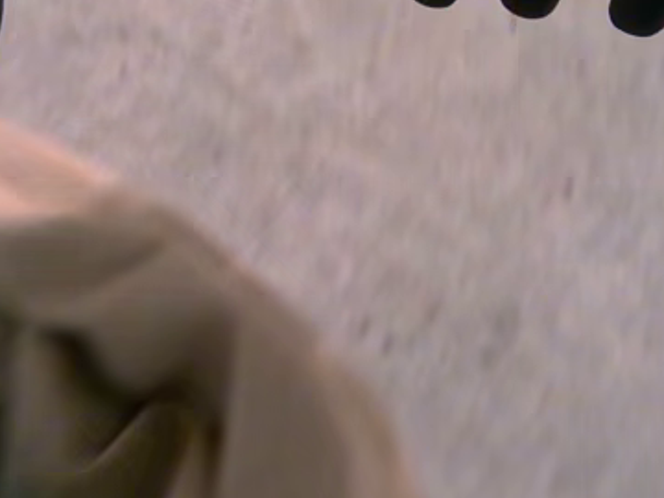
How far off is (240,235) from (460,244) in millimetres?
166

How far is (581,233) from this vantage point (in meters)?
0.56

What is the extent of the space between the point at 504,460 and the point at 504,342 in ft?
0.29

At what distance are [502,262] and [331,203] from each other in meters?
0.14

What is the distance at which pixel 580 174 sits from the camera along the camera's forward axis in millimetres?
560

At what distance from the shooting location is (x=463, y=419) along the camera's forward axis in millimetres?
546

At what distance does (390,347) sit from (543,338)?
0.12 metres

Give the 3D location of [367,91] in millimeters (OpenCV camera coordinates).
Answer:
(27, -121, 560)

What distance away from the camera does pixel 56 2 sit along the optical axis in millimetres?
558

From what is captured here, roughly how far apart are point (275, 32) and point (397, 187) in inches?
5.98

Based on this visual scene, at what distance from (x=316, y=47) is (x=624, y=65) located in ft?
0.78

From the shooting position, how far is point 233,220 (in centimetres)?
55.1

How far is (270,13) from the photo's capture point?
0.56 metres

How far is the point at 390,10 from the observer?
0.56m

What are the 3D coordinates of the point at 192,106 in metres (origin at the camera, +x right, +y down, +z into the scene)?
(-0.107, -0.109, 0.556)

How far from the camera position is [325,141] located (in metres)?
0.56

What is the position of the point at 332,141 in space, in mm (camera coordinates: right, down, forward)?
(0, -82, 557)

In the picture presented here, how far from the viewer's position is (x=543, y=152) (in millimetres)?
560
